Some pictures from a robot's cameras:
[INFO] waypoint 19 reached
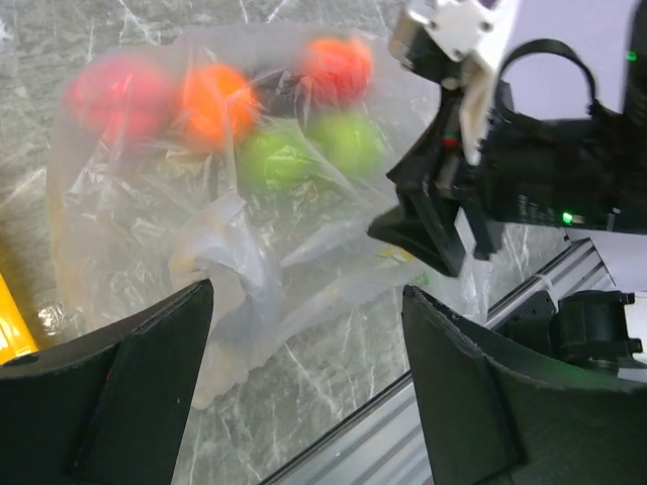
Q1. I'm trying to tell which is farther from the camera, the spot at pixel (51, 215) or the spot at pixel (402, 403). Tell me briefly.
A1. My answer is the spot at pixel (402, 403).

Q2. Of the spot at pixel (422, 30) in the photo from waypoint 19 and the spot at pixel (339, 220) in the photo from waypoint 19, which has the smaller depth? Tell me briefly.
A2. The spot at pixel (422, 30) in the photo from waypoint 19, it seems.

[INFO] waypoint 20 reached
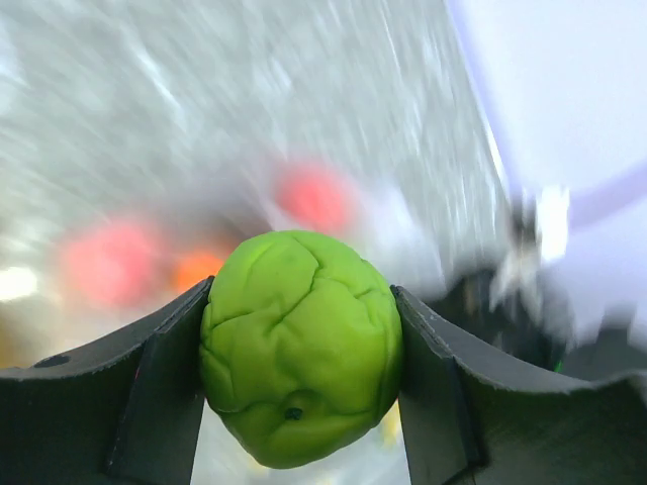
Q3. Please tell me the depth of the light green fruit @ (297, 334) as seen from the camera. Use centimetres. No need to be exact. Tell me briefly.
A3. It's roughly 10 cm from the lens.

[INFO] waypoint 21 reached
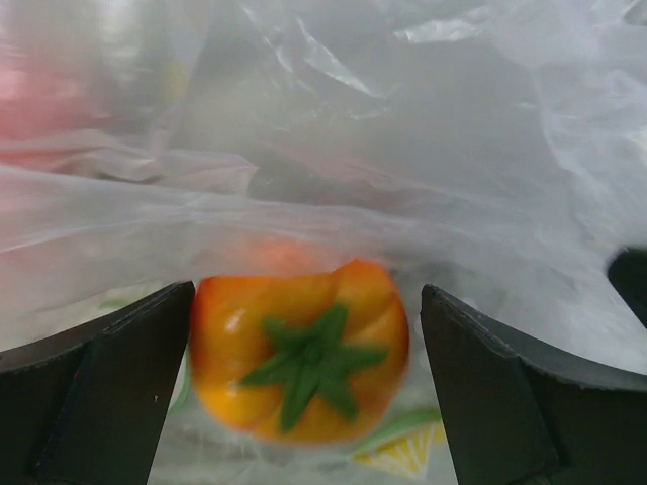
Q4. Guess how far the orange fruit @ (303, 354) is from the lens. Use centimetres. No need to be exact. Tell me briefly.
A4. The camera is 13 cm from the orange fruit @ (303, 354).

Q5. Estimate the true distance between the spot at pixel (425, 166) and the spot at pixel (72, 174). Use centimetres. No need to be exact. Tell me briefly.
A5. About 15 cm, straight-line.

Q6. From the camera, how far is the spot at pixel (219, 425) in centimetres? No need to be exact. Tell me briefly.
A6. The spot at pixel (219, 425) sits about 19 cm away.

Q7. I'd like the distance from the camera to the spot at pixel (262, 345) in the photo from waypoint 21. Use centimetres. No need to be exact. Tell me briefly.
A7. Around 12 cm.

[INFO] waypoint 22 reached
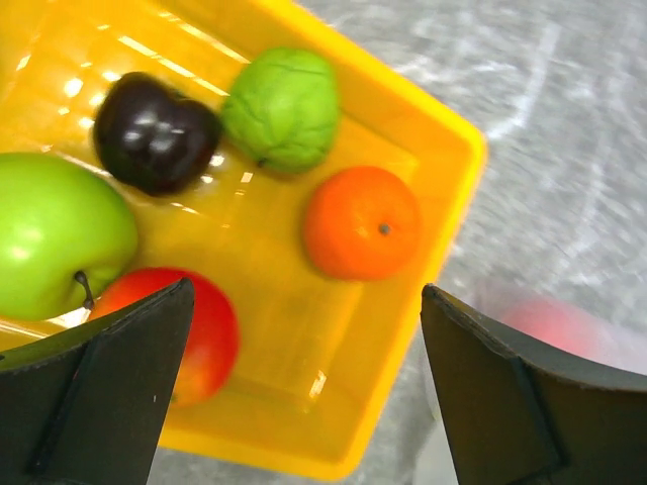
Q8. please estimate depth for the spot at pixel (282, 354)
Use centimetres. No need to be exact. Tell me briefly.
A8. 29 cm.

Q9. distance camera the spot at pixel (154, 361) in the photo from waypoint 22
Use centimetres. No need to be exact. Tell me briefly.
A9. Roughly 12 cm from the viewpoint.

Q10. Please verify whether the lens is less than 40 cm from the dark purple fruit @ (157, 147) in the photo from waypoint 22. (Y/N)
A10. Y

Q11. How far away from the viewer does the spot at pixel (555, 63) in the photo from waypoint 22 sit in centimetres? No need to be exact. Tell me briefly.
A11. It's about 36 cm away.

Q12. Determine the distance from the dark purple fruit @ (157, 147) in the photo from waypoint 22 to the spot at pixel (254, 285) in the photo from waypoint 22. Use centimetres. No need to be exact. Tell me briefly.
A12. ~12 cm

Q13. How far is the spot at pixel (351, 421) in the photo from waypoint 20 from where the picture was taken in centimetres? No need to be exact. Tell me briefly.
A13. Close to 10 cm.

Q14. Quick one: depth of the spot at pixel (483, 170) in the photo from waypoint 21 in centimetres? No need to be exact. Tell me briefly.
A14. Depth: 19 cm.

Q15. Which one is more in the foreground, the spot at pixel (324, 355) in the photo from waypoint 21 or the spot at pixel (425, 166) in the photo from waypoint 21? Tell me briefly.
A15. The spot at pixel (324, 355) in the photo from waypoint 21 is closer.

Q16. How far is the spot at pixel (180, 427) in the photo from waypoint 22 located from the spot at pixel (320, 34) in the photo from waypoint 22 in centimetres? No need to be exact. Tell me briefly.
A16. Close to 23 cm.

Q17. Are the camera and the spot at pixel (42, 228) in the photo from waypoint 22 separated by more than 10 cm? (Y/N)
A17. Y

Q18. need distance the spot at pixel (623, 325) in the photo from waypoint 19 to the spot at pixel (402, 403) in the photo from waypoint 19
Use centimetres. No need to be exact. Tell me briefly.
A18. It comes to 23 cm.

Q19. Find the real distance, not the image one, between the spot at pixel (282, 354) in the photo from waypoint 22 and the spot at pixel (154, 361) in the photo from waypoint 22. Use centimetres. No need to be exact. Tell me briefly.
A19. Best guess: 18 cm.

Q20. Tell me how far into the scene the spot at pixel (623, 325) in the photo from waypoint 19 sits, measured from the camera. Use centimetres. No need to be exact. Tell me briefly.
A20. Roughly 38 cm from the viewpoint.

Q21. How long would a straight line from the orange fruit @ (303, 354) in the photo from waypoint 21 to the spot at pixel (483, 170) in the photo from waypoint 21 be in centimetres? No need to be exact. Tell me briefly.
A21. They're about 12 cm apart.

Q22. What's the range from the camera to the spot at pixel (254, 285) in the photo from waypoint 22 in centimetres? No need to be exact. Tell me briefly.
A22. Maybe 28 cm.

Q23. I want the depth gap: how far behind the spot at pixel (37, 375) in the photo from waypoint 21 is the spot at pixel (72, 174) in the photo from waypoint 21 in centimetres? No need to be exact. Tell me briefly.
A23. It's 9 cm deeper.

